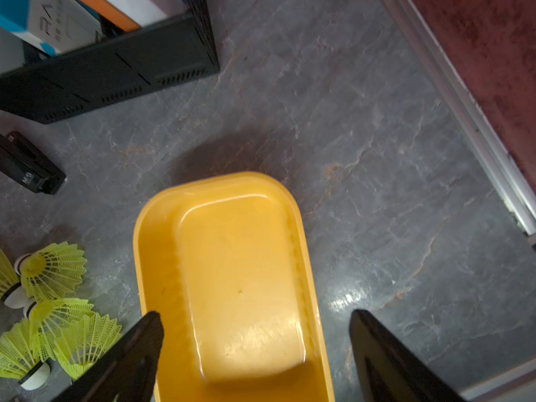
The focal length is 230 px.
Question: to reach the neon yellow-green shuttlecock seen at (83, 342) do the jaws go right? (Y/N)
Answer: N

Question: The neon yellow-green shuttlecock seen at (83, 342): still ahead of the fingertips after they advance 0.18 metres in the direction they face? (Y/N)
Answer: N

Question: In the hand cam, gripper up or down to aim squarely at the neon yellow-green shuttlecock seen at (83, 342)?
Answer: down

